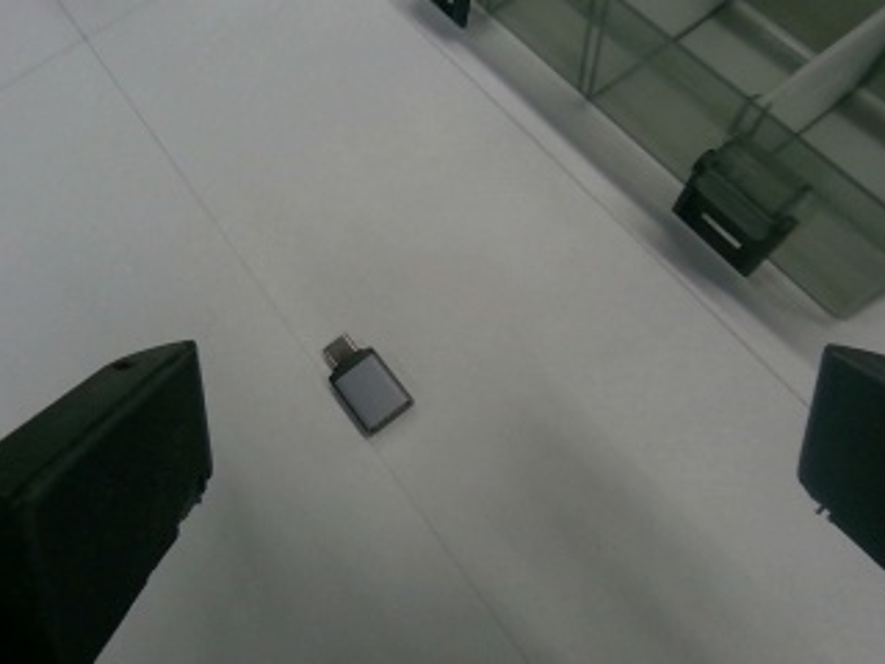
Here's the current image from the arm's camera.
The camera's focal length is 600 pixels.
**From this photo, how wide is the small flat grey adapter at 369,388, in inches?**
Approximately 0.6 inches.

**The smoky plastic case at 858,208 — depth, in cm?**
Approximately 12.2 centimeters.

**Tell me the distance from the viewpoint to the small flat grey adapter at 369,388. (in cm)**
Approximately 15.4 centimeters.

